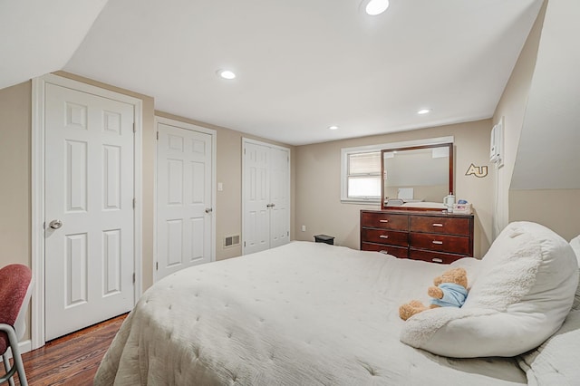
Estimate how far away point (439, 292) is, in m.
1.16
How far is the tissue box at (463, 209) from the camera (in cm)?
321.4
